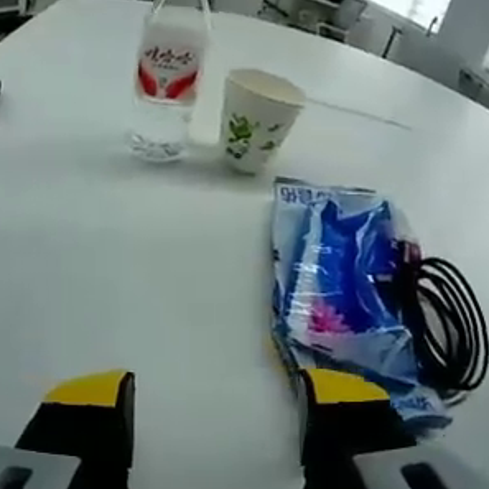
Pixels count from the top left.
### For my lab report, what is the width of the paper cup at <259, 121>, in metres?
0.060 m

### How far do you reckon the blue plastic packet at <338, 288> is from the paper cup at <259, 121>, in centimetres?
14.6 cm

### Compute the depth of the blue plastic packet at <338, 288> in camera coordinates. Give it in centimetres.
21.6 cm

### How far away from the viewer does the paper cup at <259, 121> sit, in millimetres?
273 mm

